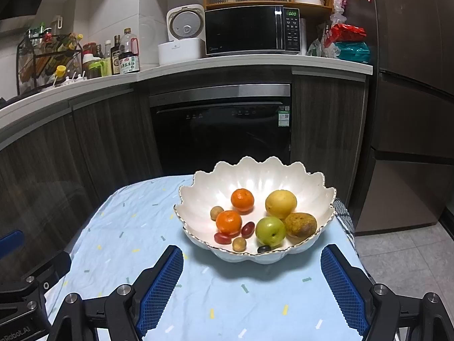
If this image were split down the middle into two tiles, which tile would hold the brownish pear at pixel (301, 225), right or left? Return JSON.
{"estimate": "right"}
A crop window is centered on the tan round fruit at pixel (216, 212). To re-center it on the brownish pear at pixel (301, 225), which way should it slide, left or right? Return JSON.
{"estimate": "right"}
